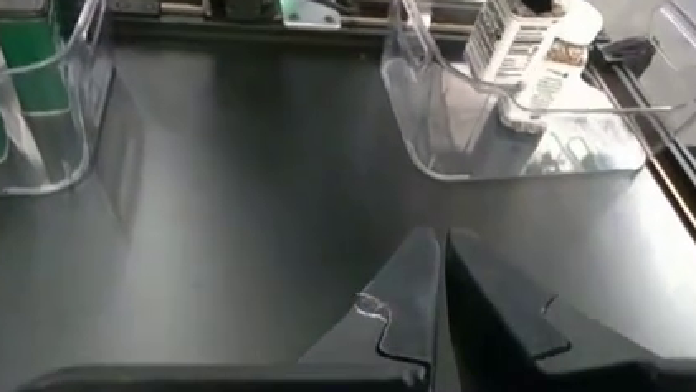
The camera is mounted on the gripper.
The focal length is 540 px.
How far off is the point at 19,361 from whoever took this picture? Roughly is fine.
about 0.29 metres
Work out how far the point at 357,109 is from the camera's viewpoint. Roughly is fine.
about 0.44 metres
Find the depth of the point at 514,258. Roughly is fine.
about 0.37 metres
Straight-line distance, the point at 653,191 to the point at 514,258? Roughly is fine.
about 0.17 metres
Which is more close to camera, the point at 653,191 or the point at 108,359?
the point at 108,359
How far from the camera would you say the point at 329,217 is? Roughly is fine.
about 0.37 metres
What's the distance from my viewpoint to the point at 404,234? Roughly is fine.
about 0.37 metres
